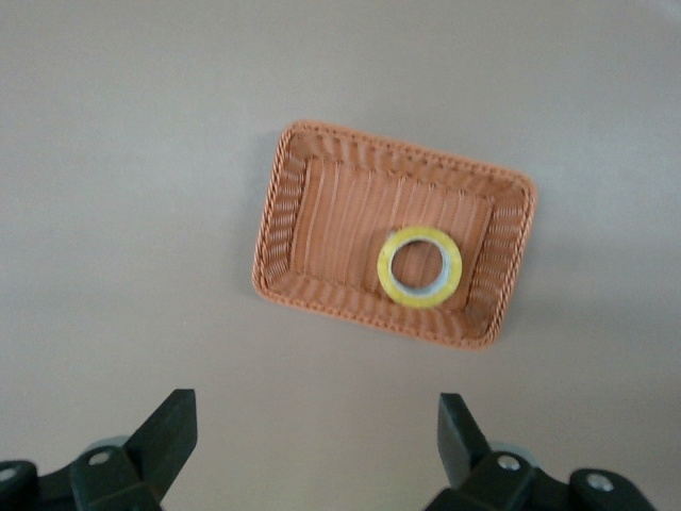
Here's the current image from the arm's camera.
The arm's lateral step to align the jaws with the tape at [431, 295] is 12.9 centimeters right.
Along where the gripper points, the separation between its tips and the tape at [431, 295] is 39.8 centimeters.
